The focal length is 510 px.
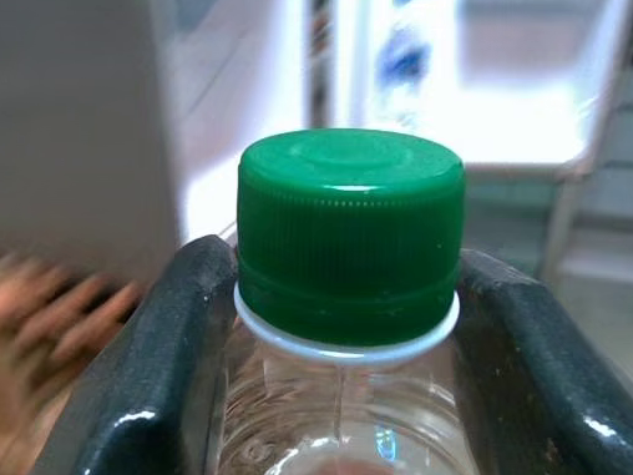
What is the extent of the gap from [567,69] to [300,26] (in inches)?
14.62

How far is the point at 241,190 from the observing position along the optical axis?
0.07m

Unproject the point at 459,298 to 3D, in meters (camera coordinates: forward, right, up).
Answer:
(0.082, 0.023, -0.010)

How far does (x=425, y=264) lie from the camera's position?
2.58 inches

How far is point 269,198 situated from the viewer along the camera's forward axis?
64mm

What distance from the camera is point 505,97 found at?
0.71m

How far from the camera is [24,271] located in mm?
476

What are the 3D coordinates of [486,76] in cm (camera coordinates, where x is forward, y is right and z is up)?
(70.6, 23.7, 22.5)

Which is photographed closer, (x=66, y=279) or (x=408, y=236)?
(x=408, y=236)

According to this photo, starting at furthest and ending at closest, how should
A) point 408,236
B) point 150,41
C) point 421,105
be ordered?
point 421,105 → point 150,41 → point 408,236

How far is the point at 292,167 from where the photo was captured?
0.07 meters

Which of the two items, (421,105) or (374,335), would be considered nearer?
(374,335)

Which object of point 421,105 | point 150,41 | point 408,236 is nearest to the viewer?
point 408,236

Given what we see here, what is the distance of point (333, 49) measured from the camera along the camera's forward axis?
2.325ft

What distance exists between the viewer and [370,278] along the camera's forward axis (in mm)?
63

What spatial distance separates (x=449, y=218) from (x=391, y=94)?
26.40 inches

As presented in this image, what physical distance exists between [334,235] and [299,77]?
717 mm

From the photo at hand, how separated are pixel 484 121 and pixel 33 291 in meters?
0.61

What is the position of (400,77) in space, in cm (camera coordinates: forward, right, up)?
(69.1, 11.5, 21.9)

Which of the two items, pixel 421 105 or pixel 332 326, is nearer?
pixel 332 326

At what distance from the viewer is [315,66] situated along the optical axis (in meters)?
0.73

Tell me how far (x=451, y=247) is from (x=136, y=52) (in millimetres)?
358
